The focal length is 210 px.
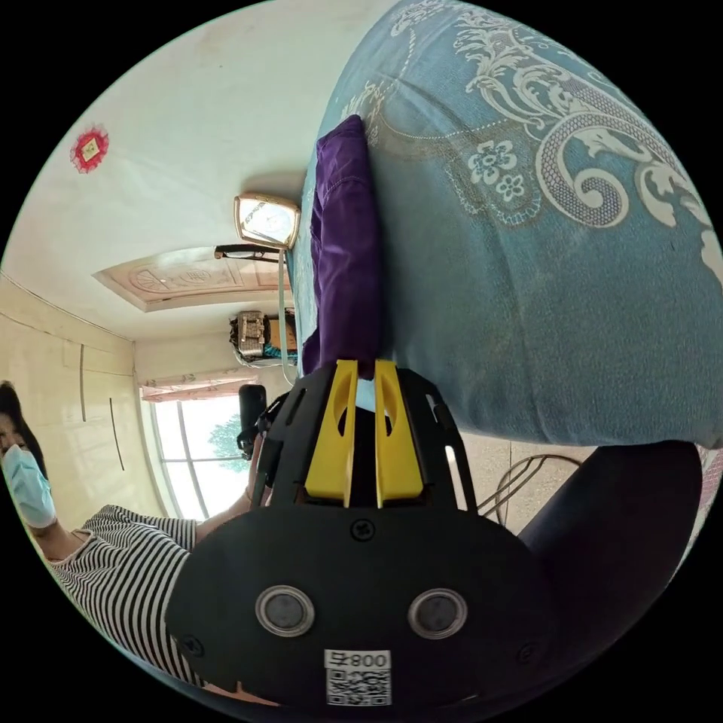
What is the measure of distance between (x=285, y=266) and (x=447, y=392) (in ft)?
4.946

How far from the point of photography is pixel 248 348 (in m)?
2.485

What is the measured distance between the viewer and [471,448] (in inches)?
30.94

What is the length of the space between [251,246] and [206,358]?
2.516m

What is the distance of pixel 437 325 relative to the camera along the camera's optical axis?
0.156 m

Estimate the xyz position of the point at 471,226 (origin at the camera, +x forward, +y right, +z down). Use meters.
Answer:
(0.108, 0.069, -0.091)

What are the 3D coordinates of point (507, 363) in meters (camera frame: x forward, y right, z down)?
(0.101, 0.079, -0.002)

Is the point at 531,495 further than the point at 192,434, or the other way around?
the point at 192,434

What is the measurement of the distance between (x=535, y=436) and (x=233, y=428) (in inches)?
166.29

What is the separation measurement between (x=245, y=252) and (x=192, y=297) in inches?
51.75

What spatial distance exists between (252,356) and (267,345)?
0.288 meters

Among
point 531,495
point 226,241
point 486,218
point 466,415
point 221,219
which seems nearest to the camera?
point 486,218

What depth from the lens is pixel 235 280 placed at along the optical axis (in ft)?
6.254

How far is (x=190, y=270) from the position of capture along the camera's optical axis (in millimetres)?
1460

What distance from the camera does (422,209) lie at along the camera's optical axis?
0.152m

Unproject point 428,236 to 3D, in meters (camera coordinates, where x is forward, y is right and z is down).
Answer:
(0.151, 0.053, -0.108)

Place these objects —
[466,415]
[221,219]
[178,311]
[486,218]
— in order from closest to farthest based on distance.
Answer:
[486,218]
[466,415]
[221,219]
[178,311]

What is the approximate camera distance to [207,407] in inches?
123.58

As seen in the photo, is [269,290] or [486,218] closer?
[486,218]

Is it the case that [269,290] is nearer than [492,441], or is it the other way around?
[492,441]

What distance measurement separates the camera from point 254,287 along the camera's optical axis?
2183mm

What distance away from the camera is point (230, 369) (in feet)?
10.023

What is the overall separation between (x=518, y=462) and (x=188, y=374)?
4117 millimetres
